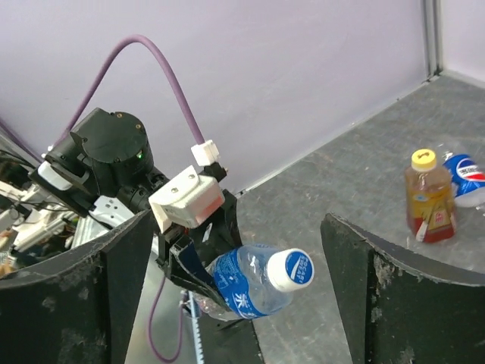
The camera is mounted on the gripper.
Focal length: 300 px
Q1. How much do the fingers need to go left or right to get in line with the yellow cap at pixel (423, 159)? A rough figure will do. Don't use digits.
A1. ten inches to the right

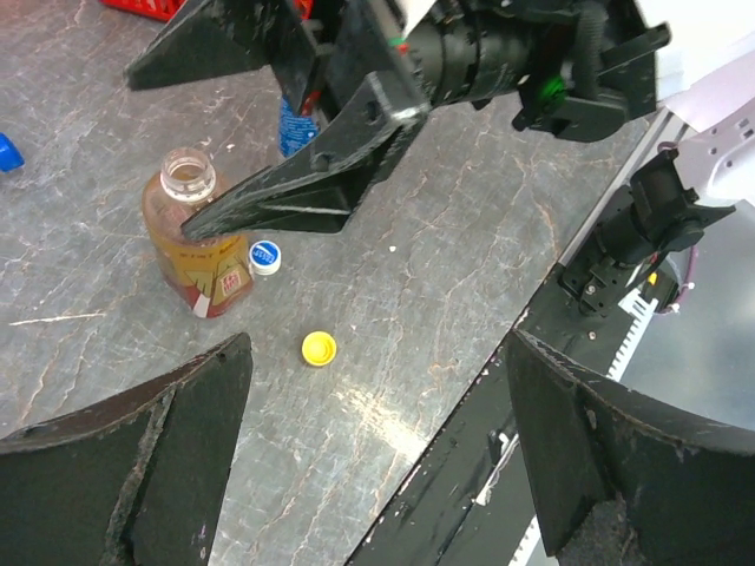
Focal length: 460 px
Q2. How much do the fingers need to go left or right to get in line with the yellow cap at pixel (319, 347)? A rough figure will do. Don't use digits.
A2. two inches to the left

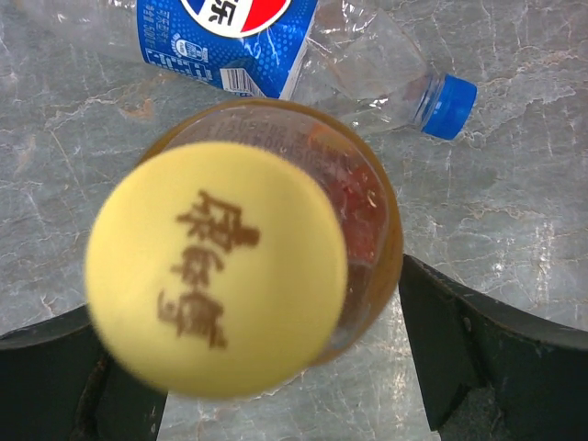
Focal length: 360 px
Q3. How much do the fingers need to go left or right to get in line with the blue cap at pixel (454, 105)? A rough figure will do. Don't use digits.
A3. three inches to the right

